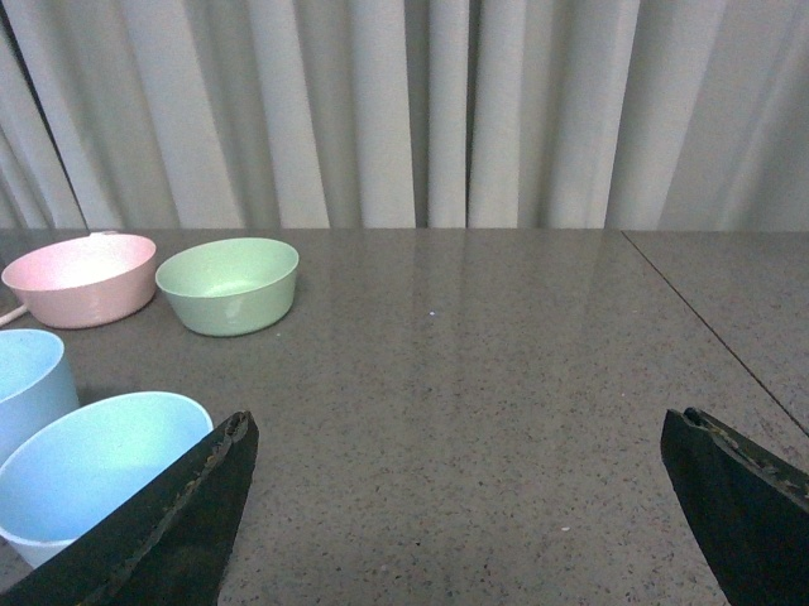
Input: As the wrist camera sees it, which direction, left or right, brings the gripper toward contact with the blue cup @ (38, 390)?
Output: left
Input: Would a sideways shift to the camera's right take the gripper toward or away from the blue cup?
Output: away from
